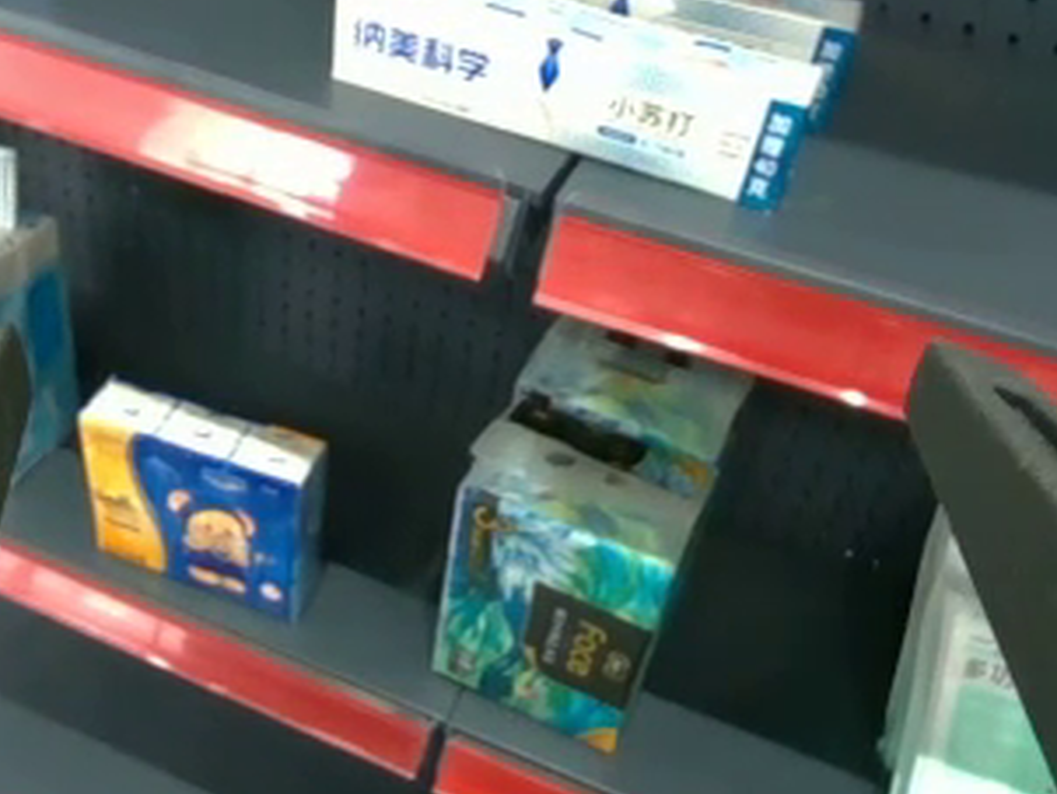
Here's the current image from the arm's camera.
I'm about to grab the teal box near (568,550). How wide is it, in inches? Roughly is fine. Around 5 in.
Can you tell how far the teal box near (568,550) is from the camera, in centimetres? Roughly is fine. Around 66 cm.
